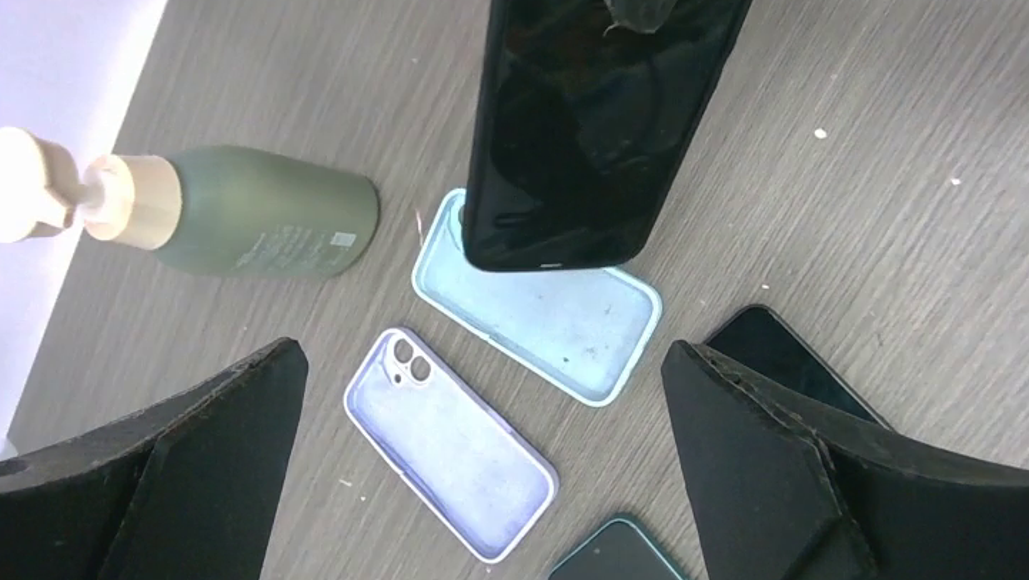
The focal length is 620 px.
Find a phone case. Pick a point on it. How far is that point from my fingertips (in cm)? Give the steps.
Where the fingertips would meet: at (493, 353), depth ≈ 14.9 cm
Phone case: at (470, 467), depth ≈ 38.7 cm
Ahead = object depth - fingertip depth = 38.7 - 14.9 = 23.8 cm
Right of the fingertips ≈ -2.0 cm
Down from the fingertips ≈ 10.1 cm
Straight-line distance = √(ahead² + right² + down²) = √(23.8² + (-2.0)² + 10.1²) = 25.9 cm
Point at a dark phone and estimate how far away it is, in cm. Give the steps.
Pixel: (597, 90)
Edge pixels: (481, 81), (703, 111)
Size in pixels = √((703 - 481)² + (111 - 81)²) = 224 px
Actual size ≈ 7.2 cm
Depth = focal length × actual size / size in pixels = 620 × 7.2 / 224 = 19.9 cm
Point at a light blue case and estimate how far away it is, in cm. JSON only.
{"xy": [567, 322], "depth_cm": 36.1}
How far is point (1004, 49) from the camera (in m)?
0.275
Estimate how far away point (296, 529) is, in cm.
45.2
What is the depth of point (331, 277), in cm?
44.1
